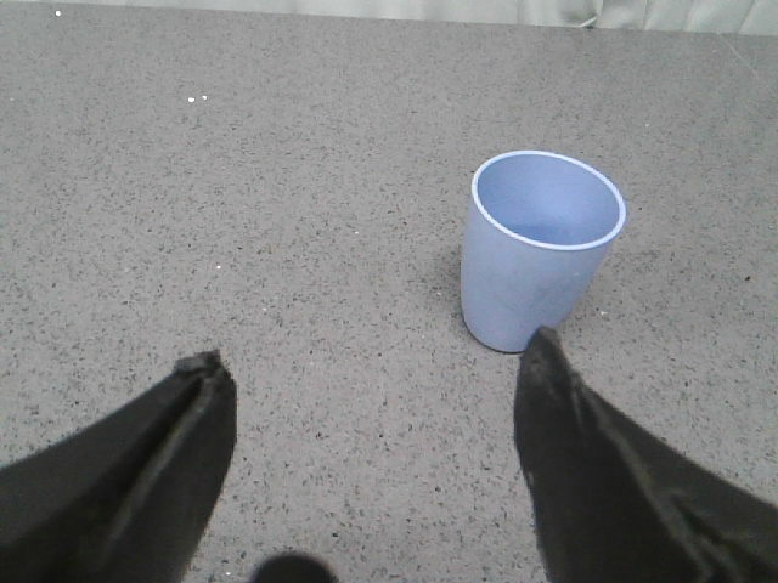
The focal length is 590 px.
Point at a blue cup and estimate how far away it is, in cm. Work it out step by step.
Position in the image: (547, 215)
Endpoints: (471, 332), (573, 159)
Span in the image = √((573 − 471)² + (332 − 159)²) = 201 px
True span ≈ 11.8 cm
Distance from the camera = focal length × true span ÷ span in the image = 590 × 11.8 ÷ 201 = 34.6 cm
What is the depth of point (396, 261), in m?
0.42
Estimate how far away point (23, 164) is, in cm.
46.0
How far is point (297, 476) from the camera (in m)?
0.31
